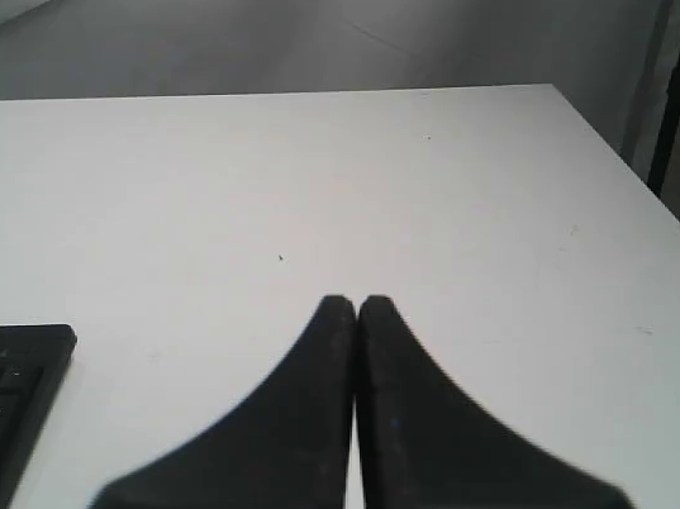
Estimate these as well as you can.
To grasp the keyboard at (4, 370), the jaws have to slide left.
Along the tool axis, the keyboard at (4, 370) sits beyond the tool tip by 176 millimetres.
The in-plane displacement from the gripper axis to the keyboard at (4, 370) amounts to 177 millimetres left and 123 millimetres down.
